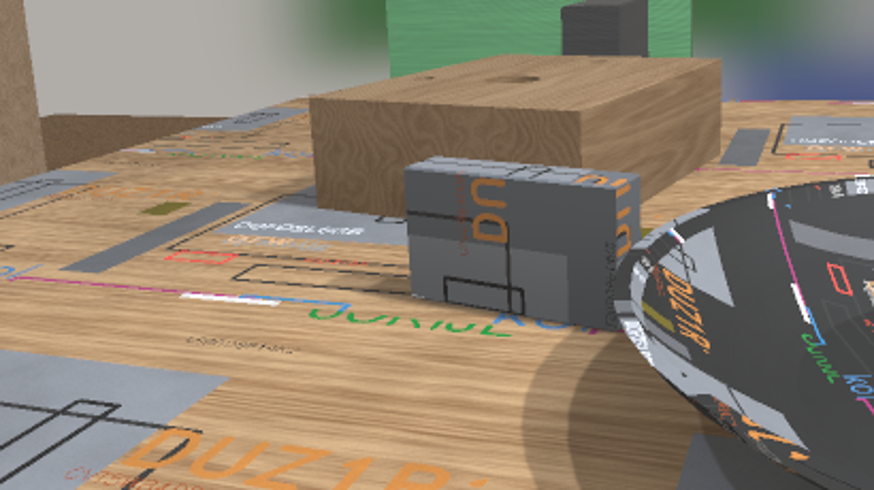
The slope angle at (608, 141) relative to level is 90°.
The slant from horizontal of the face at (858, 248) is 32°.
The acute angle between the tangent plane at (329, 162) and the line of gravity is 0°.
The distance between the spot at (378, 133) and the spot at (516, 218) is 5.6 inches.
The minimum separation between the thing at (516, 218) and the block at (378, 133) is 2.5 inches.
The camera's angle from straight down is 73°.
